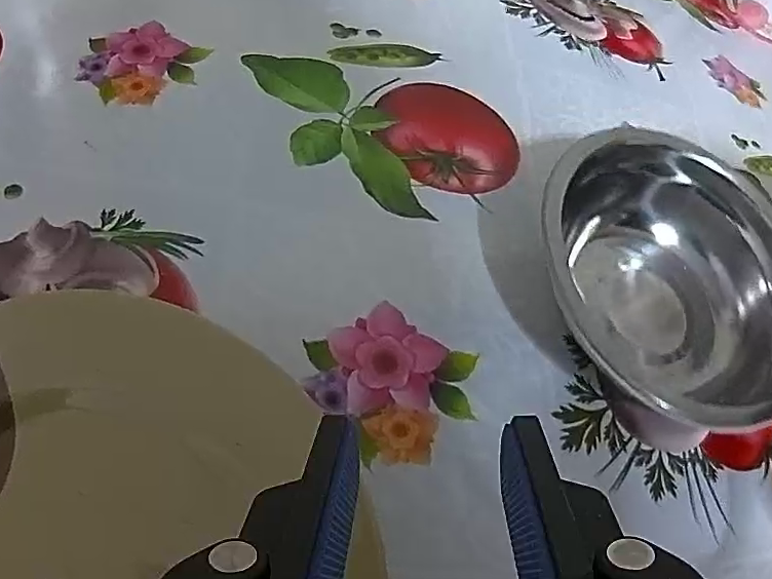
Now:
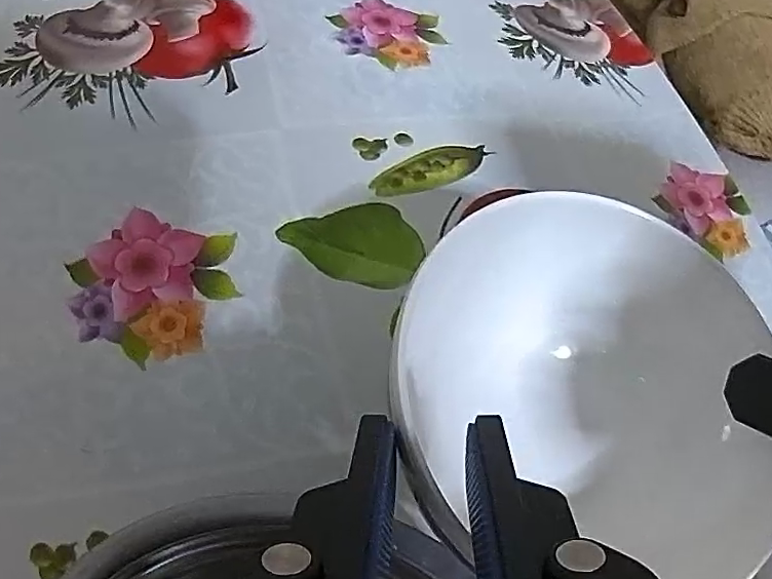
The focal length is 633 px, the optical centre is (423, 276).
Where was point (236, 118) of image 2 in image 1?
[668, 96]
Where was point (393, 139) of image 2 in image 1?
[751, 142]
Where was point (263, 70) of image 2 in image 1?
[676, 76]
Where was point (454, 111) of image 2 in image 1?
out of view
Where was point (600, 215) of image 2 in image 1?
out of view
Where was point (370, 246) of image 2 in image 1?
hidden
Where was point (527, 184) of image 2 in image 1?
out of view
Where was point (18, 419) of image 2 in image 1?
hidden
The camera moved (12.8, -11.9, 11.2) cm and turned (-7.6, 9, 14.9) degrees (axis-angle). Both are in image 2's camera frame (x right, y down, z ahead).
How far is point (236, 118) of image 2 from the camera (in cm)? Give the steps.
Match in image 1: (668, 96)
Lens distortion: too large to triangulate
Estimated depth: about 23.5 cm
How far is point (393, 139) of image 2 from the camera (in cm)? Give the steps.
Match in image 1: (751, 142)
Lens distortion: too large to triangulate
Estimated depth: about 25.1 cm
